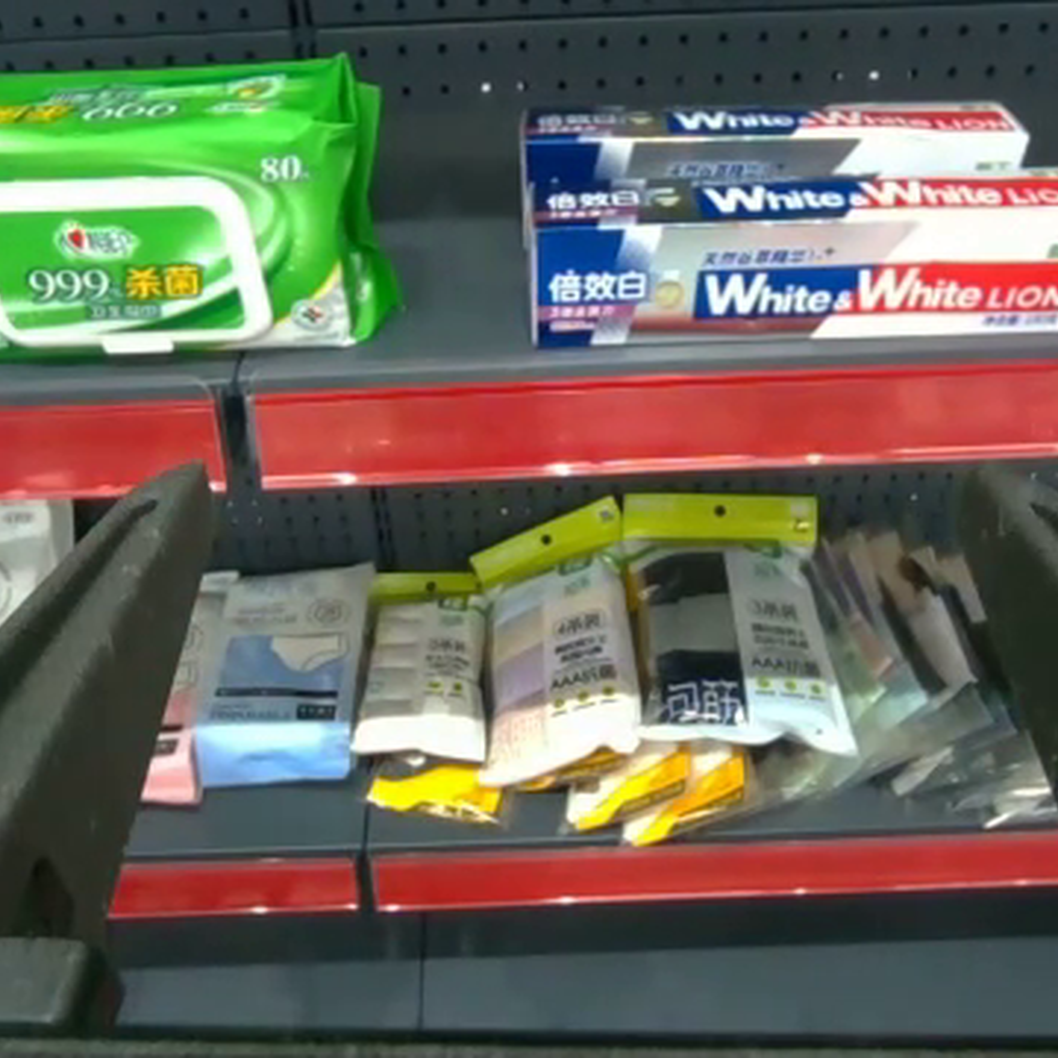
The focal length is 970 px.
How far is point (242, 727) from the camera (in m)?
0.732
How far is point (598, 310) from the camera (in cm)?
40.2
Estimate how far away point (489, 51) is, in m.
0.583
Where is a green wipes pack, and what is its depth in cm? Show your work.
Pixel: (119, 207)
Opposite edges: (93, 72), (103, 351)
Size in the image = sqrt((103 - 93)^2 + (351 - 72)^2) = 279 px
Physical size: about 11.1 cm
Depth = focal length * physical size / size in the image = 970 * 11.1 / 279 = 38.6 cm
